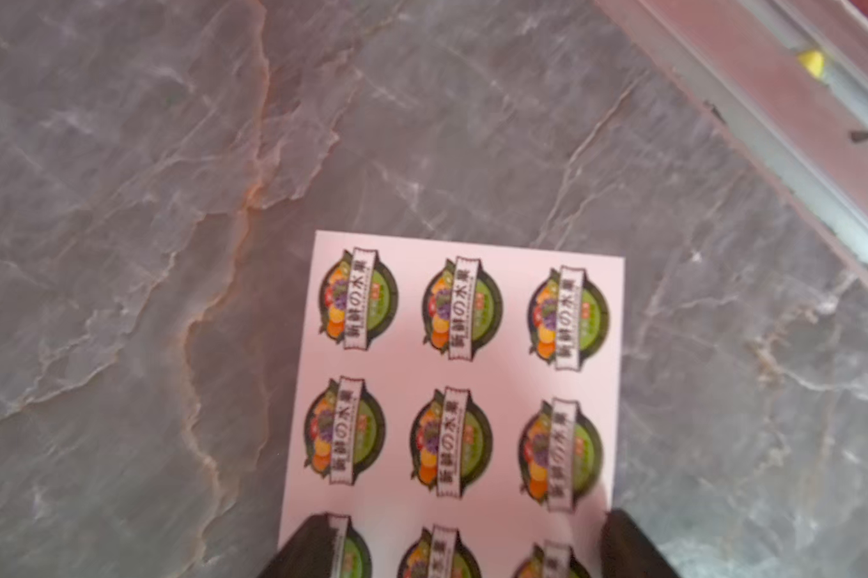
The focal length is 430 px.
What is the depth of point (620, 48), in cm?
11.1
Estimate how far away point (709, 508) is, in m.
0.099
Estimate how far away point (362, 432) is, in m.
0.103
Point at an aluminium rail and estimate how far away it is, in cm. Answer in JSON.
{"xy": [849, 142], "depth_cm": 11.6}
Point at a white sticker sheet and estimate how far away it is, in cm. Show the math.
Position in the image: (452, 401)
Opposite edges: (288, 458), (613, 475)
Span in pixels = √((613 - 288)² + (475 - 458)²) = 325 px
True span ≈ 7.7 cm
Depth = focal length · true span / span in pixels = 430 · 7.7 / 325 = 10.2 cm
